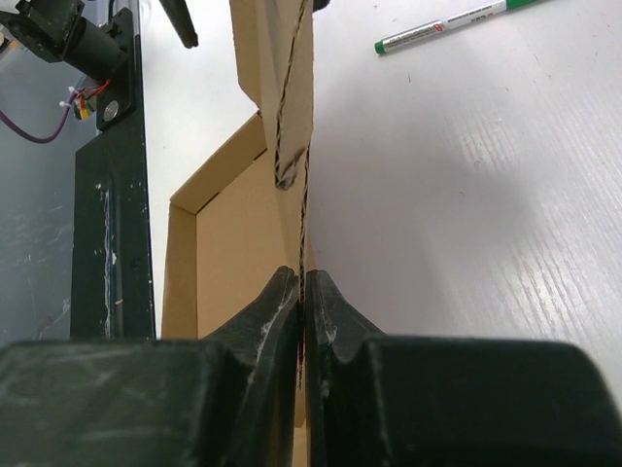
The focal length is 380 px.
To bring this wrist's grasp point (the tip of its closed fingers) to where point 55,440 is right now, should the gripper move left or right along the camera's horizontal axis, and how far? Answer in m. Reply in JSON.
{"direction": "left", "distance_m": 0.016}

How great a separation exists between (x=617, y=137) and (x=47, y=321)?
0.583 meters

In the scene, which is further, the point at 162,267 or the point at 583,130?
the point at 162,267

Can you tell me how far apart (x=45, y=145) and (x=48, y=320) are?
0.293m

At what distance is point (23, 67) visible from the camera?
2.378 ft

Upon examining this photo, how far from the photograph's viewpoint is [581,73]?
0.800 ft

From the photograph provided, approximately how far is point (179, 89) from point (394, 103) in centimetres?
28.0

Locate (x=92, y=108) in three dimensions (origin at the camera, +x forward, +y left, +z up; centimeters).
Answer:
(54.3, 31.0, 17.5)

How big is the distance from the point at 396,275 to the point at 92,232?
1.252ft

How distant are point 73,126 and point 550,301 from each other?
2.069 ft

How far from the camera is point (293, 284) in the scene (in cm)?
12.2

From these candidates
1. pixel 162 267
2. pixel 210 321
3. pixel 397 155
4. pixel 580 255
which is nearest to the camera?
pixel 580 255

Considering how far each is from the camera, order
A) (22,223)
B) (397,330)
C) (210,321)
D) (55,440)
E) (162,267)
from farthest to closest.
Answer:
(22,223) > (162,267) > (210,321) > (397,330) > (55,440)

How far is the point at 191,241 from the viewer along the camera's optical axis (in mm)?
362

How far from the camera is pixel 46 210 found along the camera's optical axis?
53.7 centimetres

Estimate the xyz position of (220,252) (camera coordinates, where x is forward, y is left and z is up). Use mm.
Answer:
(341, 79, -20)

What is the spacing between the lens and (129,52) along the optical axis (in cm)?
52.7

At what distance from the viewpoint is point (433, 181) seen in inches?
10.74

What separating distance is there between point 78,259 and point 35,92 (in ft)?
1.305

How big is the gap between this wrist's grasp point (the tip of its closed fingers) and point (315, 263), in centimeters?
15.3

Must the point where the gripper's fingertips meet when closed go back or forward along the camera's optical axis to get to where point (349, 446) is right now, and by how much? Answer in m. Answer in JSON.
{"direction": "back", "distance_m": 0.100}

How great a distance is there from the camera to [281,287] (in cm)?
11.8

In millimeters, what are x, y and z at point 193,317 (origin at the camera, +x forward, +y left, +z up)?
(330, 99, -75)

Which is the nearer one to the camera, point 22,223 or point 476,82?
point 476,82

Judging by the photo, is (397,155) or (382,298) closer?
(382,298)

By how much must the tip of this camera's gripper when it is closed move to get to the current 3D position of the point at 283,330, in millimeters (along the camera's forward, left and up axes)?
(-65, 3, -3)

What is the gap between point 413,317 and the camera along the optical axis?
25.5cm
